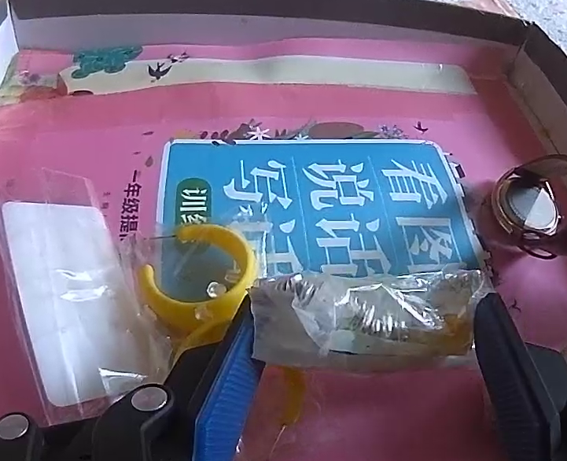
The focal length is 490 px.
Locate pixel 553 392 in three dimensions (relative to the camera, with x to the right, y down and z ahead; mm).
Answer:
(47, 30, 74)

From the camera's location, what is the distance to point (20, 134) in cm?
19.2

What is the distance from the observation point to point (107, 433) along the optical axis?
7.3 centimetres

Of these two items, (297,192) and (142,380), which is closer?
(142,380)

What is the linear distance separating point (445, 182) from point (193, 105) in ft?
0.384

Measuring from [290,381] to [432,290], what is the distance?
49mm

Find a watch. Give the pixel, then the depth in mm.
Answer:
[537, 212], 184 mm

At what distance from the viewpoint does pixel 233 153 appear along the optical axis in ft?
0.647

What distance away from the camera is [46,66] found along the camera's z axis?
22.1 centimetres

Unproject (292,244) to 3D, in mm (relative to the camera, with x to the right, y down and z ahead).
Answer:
(3, 5, 170)

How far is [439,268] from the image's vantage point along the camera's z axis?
0.570 ft

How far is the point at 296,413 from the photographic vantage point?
5.26 inches

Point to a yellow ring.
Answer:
[199, 279]

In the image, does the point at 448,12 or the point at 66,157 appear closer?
the point at 66,157

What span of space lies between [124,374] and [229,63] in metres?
0.162

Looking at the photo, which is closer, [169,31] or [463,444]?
[463,444]

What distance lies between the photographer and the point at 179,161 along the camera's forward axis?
19.0cm

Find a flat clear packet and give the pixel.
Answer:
(65,287)

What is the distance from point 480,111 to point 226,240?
16.1 centimetres

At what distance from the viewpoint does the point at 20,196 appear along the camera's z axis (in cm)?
17.3
